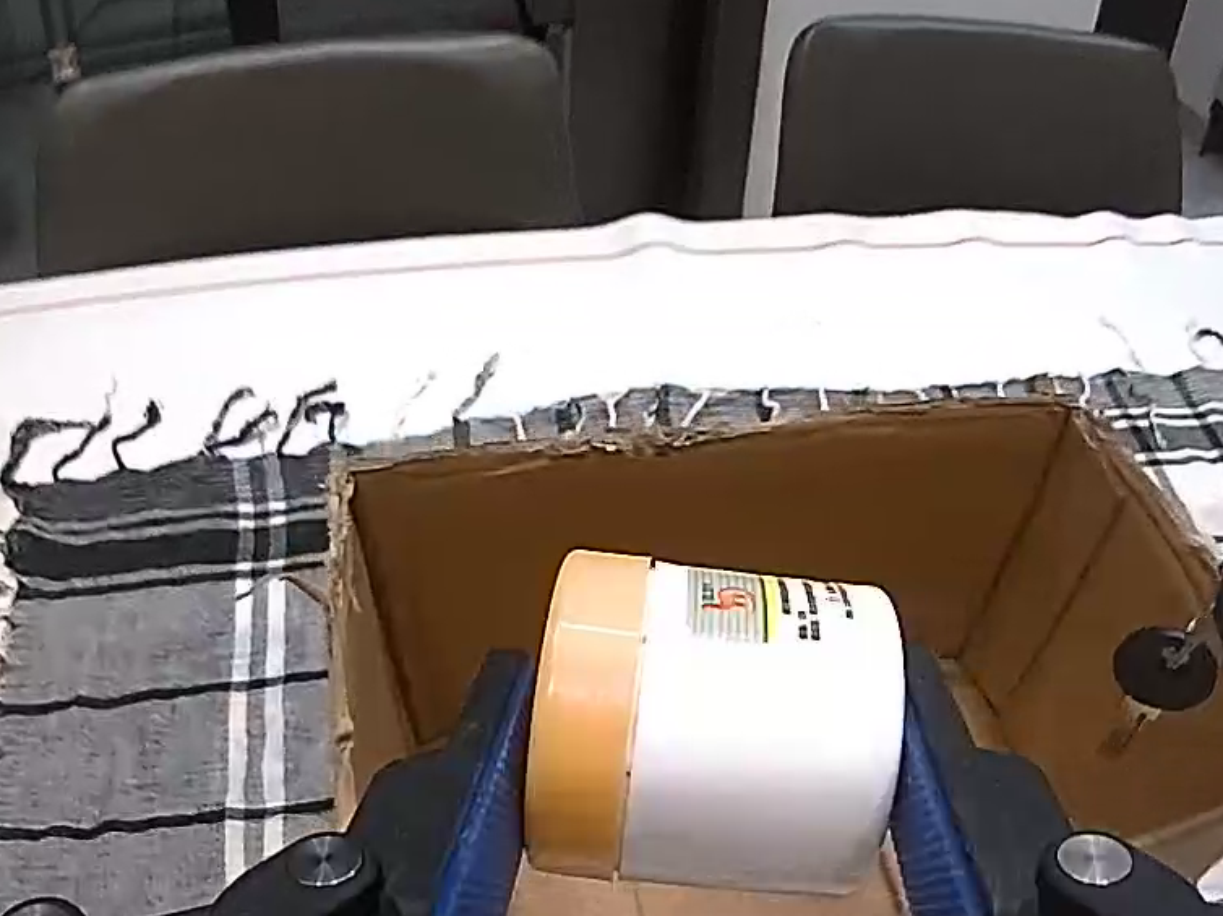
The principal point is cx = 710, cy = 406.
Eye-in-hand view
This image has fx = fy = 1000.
In cm, what is the displacement from the camera's optical center to the white jar? Use the axes x right, y down, z forward. -> (0.3, 3.1, 10.0)
